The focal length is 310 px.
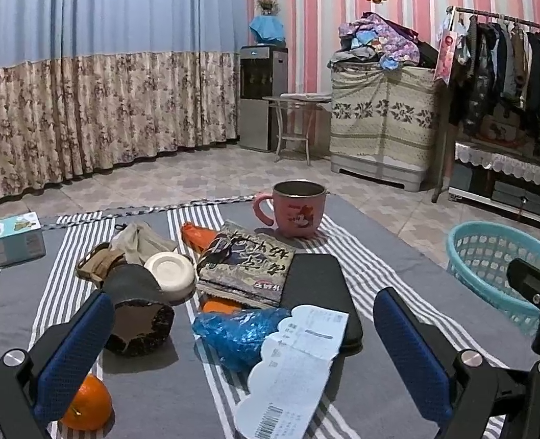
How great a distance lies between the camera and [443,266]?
4.093 ft

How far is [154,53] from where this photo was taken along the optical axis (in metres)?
2.27

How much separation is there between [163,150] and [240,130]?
2.722ft

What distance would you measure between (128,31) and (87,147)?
1008 millimetres

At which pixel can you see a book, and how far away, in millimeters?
[247, 264], 350 millimeters

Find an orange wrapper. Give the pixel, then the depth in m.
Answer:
(199, 236), 0.433 m

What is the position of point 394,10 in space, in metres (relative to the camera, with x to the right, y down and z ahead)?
(1.076, -1.691, 2.040)

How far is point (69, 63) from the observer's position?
1.72m

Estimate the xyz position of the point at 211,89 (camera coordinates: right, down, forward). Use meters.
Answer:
(-0.550, -1.249, 2.825)

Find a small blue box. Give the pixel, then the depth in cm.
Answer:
[9,239], 33.2 cm

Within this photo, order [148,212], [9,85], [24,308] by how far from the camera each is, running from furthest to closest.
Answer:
[9,85] > [148,212] > [24,308]

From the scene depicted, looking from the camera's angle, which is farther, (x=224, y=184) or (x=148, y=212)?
(x=224, y=184)

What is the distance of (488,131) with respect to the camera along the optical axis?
1.91m

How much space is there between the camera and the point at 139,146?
2.50 metres

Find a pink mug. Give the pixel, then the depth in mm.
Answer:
(296, 208), 436 mm

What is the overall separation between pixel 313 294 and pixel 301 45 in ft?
9.62

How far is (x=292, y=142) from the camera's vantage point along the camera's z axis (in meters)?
2.88

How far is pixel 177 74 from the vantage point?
251.4 centimetres

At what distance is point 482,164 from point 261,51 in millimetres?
2125

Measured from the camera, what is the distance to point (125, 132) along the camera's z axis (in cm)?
234.2

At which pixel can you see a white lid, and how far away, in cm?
[168, 270], 33.5 cm

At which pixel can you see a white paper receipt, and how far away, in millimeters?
(293, 377), 203 millimeters

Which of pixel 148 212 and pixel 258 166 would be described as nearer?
pixel 148 212
